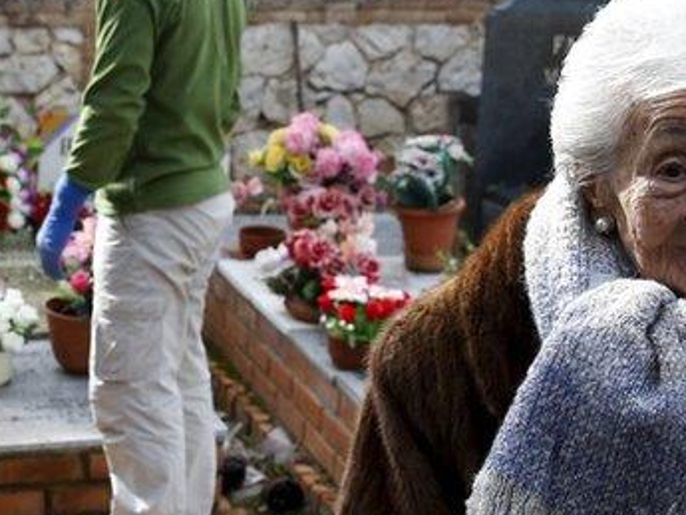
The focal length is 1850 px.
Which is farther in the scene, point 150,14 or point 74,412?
point 74,412

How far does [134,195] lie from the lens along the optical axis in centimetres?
491

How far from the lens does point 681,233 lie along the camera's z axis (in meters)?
2.23

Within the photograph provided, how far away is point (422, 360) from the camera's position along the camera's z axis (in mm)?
2339

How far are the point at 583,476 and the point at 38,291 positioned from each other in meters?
5.74

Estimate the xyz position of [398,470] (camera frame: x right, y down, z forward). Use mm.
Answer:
(70, 269, 2342)

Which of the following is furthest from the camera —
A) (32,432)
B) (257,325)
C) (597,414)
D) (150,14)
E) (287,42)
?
(287,42)

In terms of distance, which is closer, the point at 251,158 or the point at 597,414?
the point at 597,414

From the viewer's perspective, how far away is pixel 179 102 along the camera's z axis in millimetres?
4897

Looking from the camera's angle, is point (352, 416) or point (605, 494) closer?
point (605, 494)

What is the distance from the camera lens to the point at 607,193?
2302 mm

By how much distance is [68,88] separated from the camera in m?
9.99

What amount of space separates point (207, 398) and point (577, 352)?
10.8 feet

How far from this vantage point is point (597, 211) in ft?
7.61

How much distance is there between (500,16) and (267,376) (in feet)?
8.06

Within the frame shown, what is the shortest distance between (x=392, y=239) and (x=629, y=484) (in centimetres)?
656

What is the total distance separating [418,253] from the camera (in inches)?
318

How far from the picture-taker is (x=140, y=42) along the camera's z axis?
478cm

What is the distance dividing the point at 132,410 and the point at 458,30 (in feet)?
19.6

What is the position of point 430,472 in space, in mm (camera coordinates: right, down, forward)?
(109, 270, 2331)

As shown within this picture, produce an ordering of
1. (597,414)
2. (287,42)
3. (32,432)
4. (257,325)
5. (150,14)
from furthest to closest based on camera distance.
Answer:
(287,42), (257,325), (32,432), (150,14), (597,414)

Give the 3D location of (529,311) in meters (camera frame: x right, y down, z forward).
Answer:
(0.23, 0.07, 2.34)

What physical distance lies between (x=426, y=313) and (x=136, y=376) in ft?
8.81
